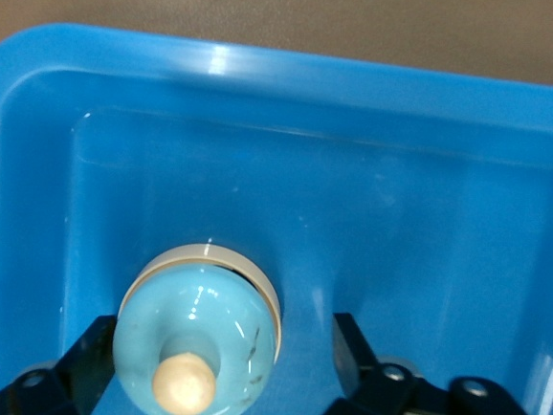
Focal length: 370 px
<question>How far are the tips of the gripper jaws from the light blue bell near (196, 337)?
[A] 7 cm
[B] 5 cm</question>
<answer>[B]</answer>
